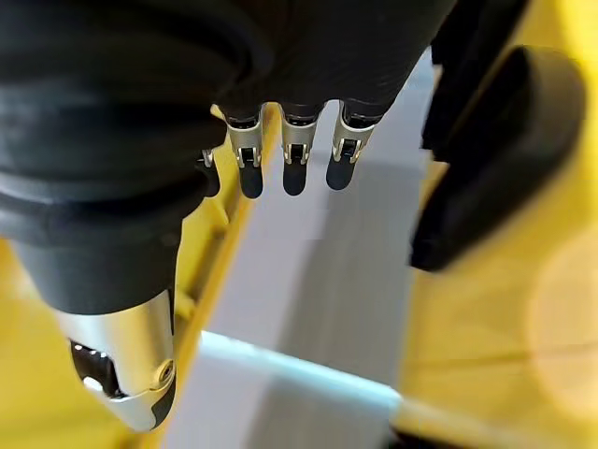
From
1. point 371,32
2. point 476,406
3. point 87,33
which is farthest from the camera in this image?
point 476,406

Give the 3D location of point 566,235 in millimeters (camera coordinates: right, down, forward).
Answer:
(159, -2, 166)

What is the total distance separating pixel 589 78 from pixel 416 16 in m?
0.193

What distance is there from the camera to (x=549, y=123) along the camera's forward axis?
0.176 metres

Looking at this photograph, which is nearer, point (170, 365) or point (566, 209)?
point (170, 365)

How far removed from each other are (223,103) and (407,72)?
5.0 cm

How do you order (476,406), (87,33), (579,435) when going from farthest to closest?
(476,406), (579,435), (87,33)

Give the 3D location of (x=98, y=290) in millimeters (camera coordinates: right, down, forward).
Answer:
(-37, 10, 59)

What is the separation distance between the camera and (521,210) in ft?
0.662

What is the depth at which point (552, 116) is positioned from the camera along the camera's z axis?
0.175 metres

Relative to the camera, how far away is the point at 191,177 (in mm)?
62

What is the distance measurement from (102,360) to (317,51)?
0.283 feet

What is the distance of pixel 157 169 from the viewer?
0.051 m

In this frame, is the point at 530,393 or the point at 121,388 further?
the point at 530,393

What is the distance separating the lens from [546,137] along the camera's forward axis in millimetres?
178

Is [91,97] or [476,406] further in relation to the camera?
[476,406]

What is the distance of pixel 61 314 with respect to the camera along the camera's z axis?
0.062 metres

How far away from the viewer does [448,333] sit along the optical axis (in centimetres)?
26.1

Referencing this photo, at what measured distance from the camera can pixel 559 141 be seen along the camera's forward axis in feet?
0.570

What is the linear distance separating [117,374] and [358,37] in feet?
0.313

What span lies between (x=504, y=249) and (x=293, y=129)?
0.174 metres

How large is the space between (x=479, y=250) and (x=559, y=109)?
0.353ft

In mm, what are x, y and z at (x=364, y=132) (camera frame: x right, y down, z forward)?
(39, -52, 144)
